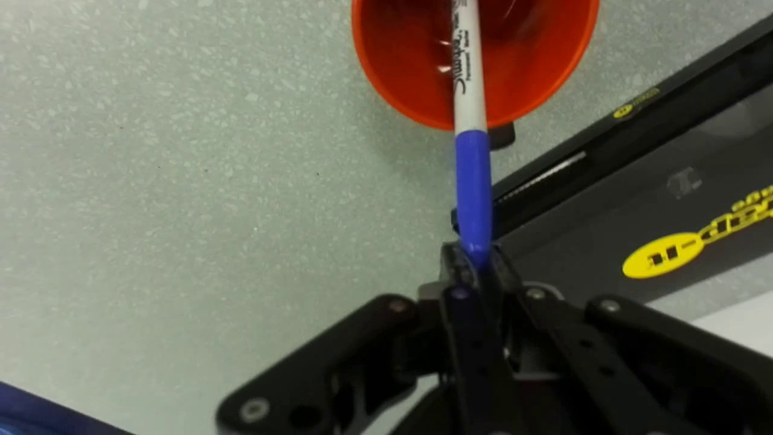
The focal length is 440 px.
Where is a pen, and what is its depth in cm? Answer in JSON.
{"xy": [471, 136], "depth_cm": 16.7}
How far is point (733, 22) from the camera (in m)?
0.238
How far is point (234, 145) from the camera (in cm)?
30.4
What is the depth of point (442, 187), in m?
0.320
